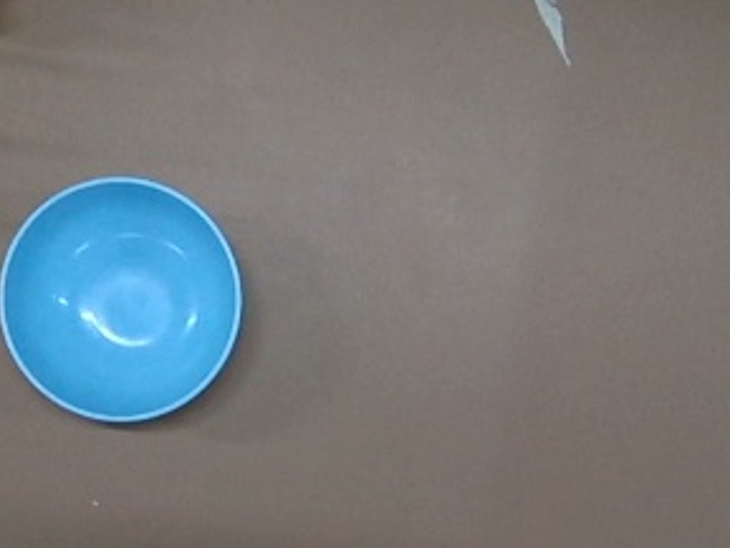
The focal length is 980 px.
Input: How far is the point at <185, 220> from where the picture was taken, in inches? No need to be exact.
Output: It's about 22 in away.
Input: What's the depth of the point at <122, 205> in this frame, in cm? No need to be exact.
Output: Roughly 55 cm from the viewpoint.
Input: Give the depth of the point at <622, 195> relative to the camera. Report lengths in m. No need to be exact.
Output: About 0.61 m.
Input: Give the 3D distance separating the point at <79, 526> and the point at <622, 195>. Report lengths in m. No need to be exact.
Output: They're about 0.38 m apart.
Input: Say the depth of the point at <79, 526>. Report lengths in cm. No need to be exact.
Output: 57 cm from the camera.
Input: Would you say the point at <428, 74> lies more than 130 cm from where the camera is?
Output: no
